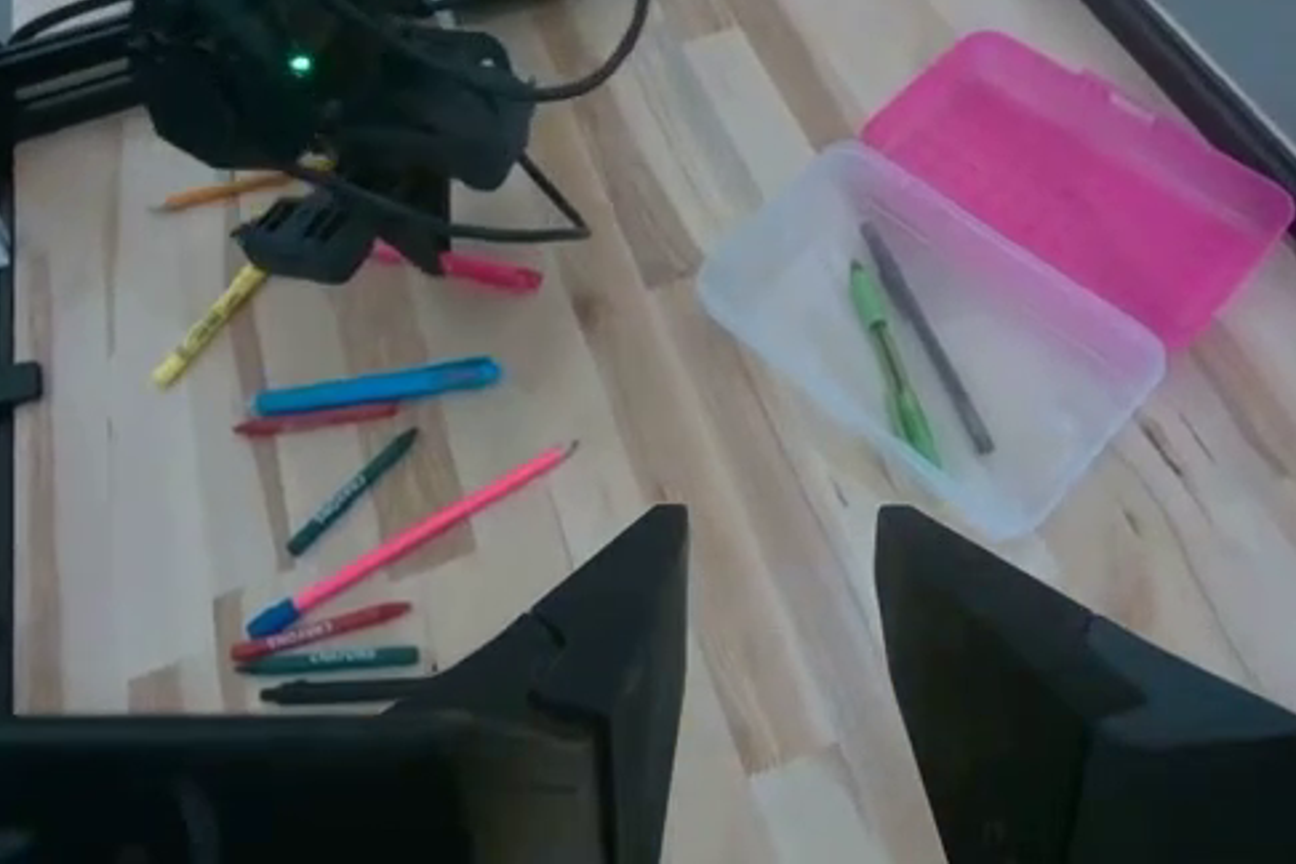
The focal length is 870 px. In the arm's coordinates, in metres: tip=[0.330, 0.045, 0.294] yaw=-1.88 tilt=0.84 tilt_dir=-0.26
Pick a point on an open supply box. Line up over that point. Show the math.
Open supply box: pixel (1020, 281)
Where the gripper would land: (760, 757)
Error right in the picture ≈ 0.145 m
Error up in the picture ≈ 0.233 m
Picture right, in the arm's axes = (cos(yaw), sin(yaw)) = (cos(-1.88), sin(-1.88)) = (-0.304, -0.953)
Picture up, in the arm's axes = (-sin(yaw), cos(yaw)) = (0.953, -0.304)
Move = error right × picture right + error up × picture up = 0.145 × (-0.304, -0.953) + 0.233 × (0.953, -0.304) = (0.178, -0.209) m
Goal = tip + move = (0.330, 0.045) + (0.178, -0.209) = (0.508, -0.164) m
Length of the move = √(0.178² + (-0.209)²) = 0.275 m
Lined up already (within 0.02 m)? 0.275 ≥ 0.02, so no
